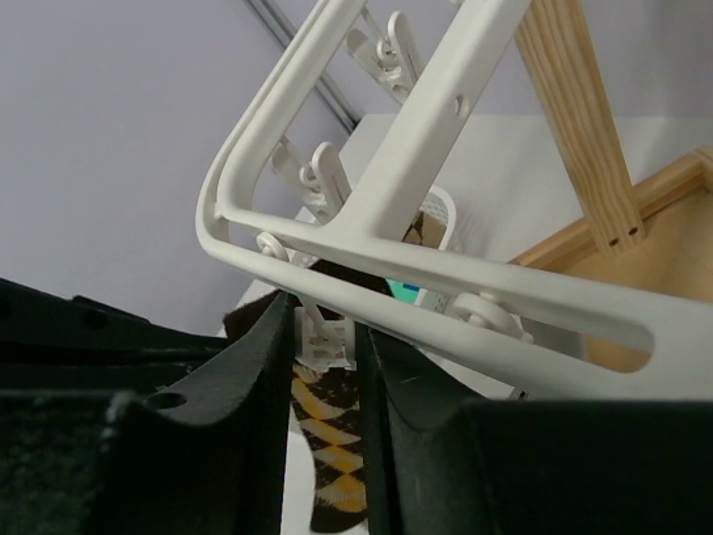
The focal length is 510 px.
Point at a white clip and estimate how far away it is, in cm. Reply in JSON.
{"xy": [392, 62], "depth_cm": 23.2}
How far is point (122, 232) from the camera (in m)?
0.794
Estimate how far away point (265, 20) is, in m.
0.870
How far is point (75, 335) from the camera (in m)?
0.193
